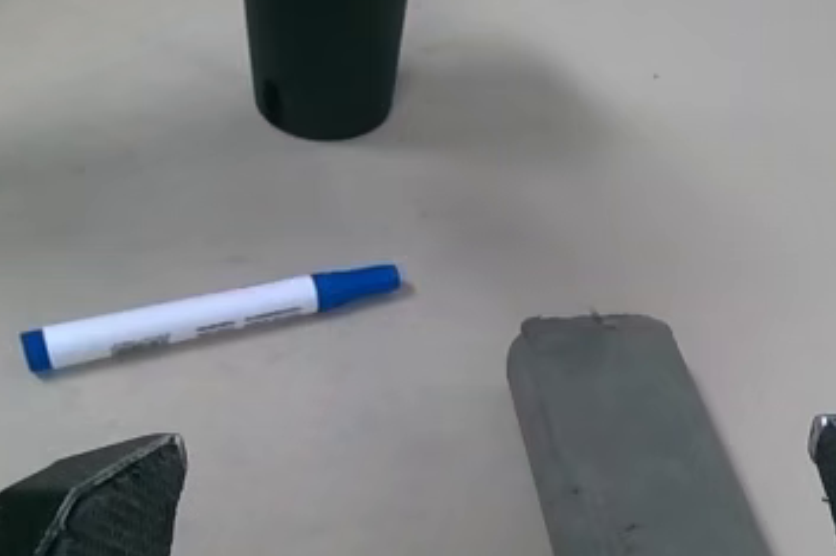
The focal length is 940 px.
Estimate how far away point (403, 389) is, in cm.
30.8
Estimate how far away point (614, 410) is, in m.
0.283
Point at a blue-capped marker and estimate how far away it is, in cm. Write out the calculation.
Pixel: (60, 346)
Endpoints: (24, 354), (399, 274)
Apparent size = √((399 − 24)² + (354 − 274)²) = 383 px
Real size ≈ 12.7 cm
Distance from the camera = focal length × real size ÷ apparent size = 940 × 12.7 ÷ 383 = 31.2 cm
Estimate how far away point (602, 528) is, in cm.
25.4
